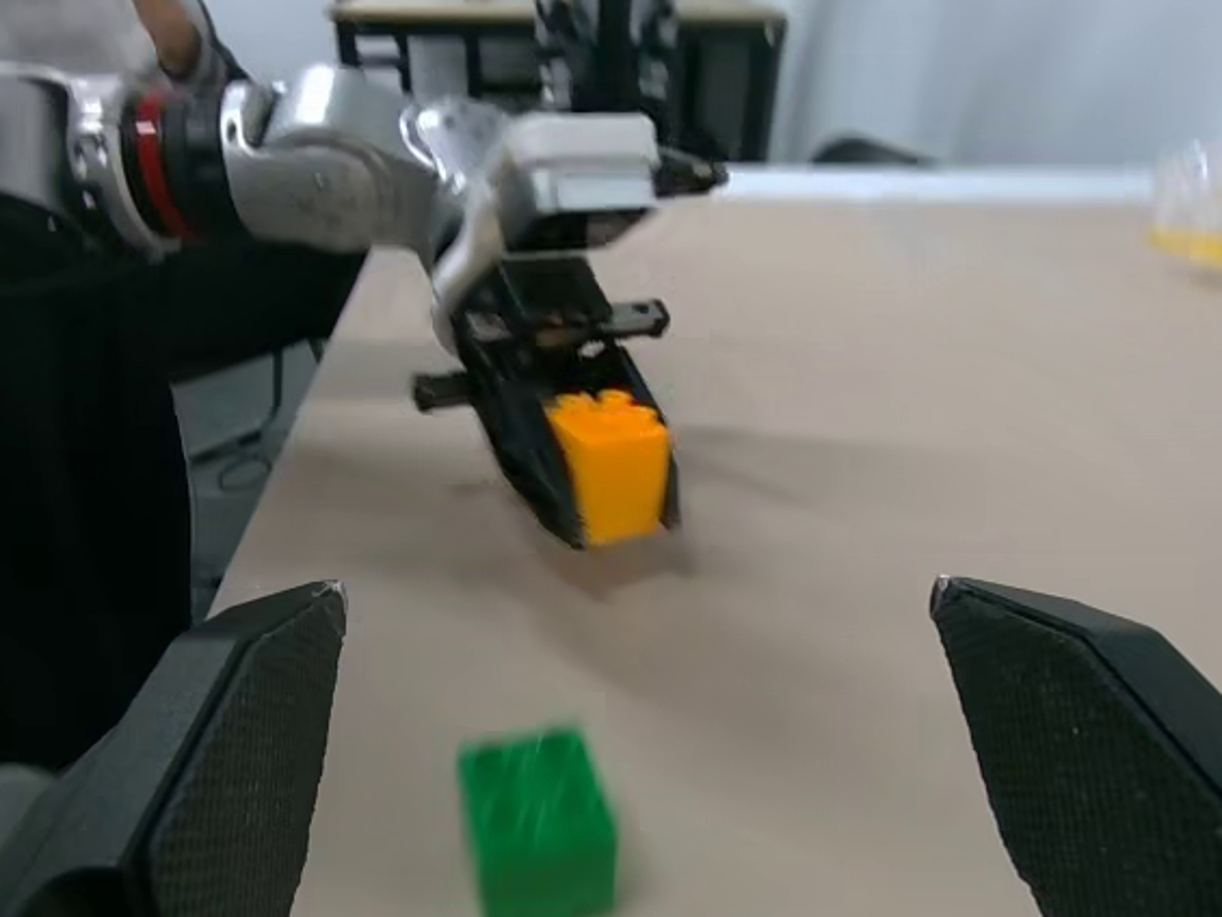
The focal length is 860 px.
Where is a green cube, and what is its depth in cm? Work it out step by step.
Pixel: (539, 820)
Endpoints: (471, 845), (613, 818)
Apparent size = √((613 - 471)² + (845 - 818)²) = 145 px
Physical size ≈ 3.0 cm
Distance from the camera = focal length × physical size / apparent size = 860 × 3.0 / 145 = 17.8 cm
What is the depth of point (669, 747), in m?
0.23
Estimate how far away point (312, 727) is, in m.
0.09
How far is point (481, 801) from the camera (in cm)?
18.0
